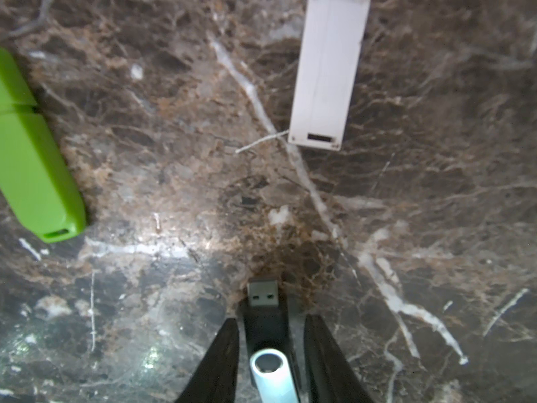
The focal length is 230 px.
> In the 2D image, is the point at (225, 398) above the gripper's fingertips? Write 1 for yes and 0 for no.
0
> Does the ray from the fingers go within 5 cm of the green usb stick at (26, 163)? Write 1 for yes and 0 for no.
0
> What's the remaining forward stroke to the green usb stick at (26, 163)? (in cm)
0.9 cm
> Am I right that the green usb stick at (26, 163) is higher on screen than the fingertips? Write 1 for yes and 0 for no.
1
